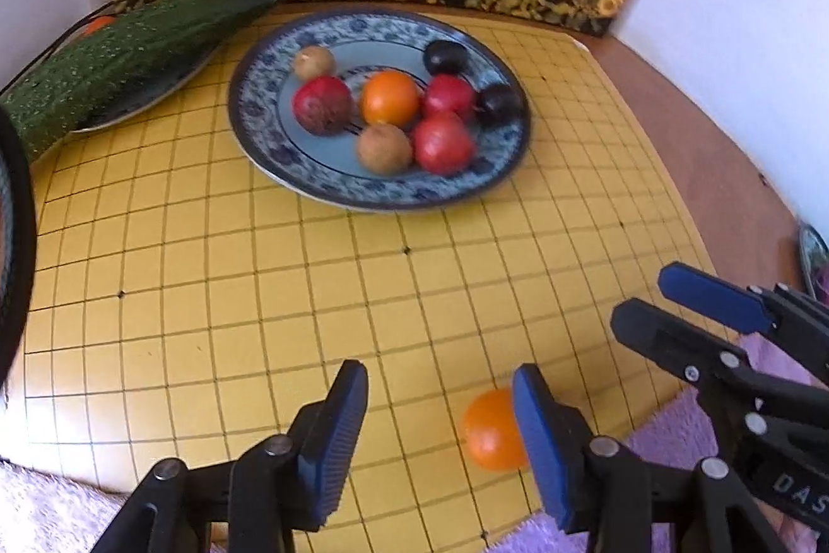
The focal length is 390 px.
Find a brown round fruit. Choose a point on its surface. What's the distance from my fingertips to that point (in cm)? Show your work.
Where the fingertips would meet: pixel (437, 372), depth ≈ 13.1 cm
Brown round fruit: pixel (382, 147), depth ≈ 17.1 cm
Forward = object depth - fingertip depth = 17.1 - 13.1 = 4.0 cm
Right of the fingertips ≈ -2.6 cm
Down from the fingertips ≈ -9.2 cm
Distance = √(forward² + right² + down²) = √(4.0² + (-2.6)² + (-9.2)²) = 10.4 cm
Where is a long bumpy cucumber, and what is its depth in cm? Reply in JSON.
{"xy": [213, 13], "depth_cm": 16.0}
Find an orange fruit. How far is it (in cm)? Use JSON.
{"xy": [388, 93], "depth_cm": 17.9}
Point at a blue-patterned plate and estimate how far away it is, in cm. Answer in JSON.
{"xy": [371, 41], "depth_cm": 22.9}
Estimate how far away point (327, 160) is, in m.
0.183
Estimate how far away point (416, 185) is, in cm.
18.8
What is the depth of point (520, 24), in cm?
31.4
